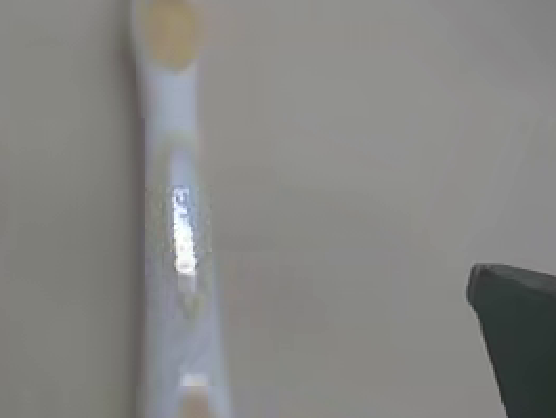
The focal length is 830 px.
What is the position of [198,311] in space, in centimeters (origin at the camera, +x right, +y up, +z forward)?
(-1.4, -1.8, 14.8)

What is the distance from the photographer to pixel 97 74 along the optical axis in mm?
169

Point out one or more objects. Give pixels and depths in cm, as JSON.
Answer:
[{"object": "toothbrush", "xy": [175, 221], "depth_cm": 15.4}]

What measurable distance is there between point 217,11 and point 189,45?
0.44 inches

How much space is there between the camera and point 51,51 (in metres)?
0.170

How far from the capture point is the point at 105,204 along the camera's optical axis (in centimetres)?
15.7

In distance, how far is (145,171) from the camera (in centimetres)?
15.9

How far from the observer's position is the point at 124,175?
0.526ft

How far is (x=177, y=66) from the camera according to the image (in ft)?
0.554

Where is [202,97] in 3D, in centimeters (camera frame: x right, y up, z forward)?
(-1.6, 2.2, 16.8)

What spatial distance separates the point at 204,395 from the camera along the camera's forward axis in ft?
0.464

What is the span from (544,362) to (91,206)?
0.093 meters

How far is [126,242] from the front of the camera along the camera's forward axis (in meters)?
0.155
